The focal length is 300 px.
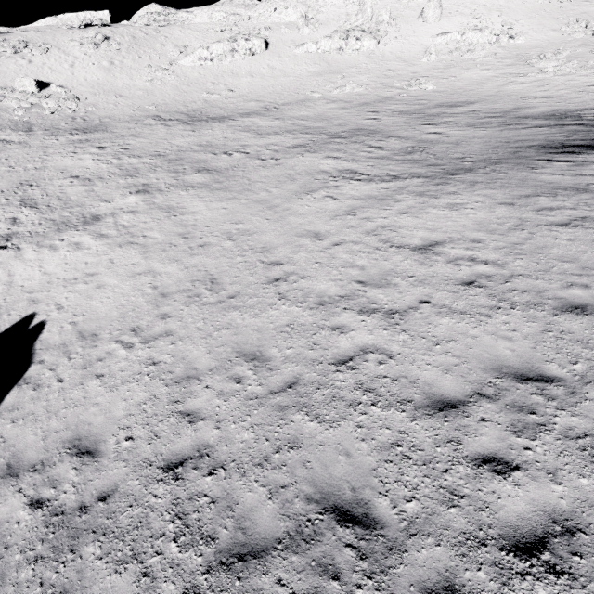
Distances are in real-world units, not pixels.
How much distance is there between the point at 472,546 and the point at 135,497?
5756mm

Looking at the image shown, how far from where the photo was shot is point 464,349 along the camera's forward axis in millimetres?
6574

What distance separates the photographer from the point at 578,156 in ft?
43.9

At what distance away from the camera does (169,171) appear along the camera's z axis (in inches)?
757

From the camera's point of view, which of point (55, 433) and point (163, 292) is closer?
point (55, 433)

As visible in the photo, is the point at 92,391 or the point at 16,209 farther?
the point at 16,209

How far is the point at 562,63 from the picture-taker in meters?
31.4

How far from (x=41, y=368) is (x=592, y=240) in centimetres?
1647

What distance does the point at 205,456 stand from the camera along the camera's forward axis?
6031 mm

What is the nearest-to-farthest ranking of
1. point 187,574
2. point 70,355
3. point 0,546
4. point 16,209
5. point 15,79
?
point 187,574
point 0,546
point 70,355
point 16,209
point 15,79

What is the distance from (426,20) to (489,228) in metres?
49.6

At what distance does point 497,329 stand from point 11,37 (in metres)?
63.9

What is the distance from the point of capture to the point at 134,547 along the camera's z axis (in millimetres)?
5031

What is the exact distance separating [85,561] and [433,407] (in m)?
6.68

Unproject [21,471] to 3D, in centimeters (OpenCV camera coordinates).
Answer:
(-610, 385, 658)

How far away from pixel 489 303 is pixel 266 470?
6.45 meters

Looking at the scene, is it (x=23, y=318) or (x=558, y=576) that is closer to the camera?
(x=558, y=576)

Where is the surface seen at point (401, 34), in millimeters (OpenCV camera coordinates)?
(14524, -36471, 41312)

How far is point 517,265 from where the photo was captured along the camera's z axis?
8.27 metres

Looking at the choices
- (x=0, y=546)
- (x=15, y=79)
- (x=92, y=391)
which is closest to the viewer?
(x=0, y=546)

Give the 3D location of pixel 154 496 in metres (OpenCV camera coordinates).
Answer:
(-2.70, 3.78, 5.63)

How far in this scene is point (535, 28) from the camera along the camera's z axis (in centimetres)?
3731

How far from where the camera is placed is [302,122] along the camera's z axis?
2645 centimetres
